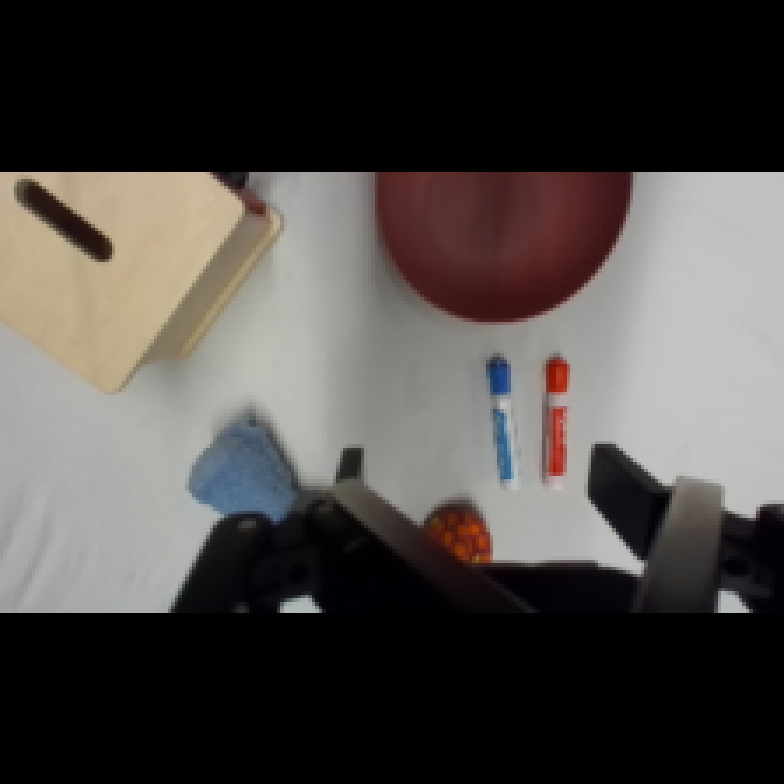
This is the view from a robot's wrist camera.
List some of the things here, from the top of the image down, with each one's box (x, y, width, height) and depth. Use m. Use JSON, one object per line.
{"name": "dark red bowl", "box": [378, 172, 256, 150], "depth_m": 0.351}
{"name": "wooden box", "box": [0, 172, 280, 220], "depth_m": 0.254}
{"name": "blue marker", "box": [490, 357, 32, 133], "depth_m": 0.383}
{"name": "red marker", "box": [546, 360, 24, 130], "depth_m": 0.370}
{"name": "blue cloth", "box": [189, 416, 109, 106], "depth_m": 0.338}
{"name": "orange patterned ball", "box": [424, 508, 70, 56], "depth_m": 0.382}

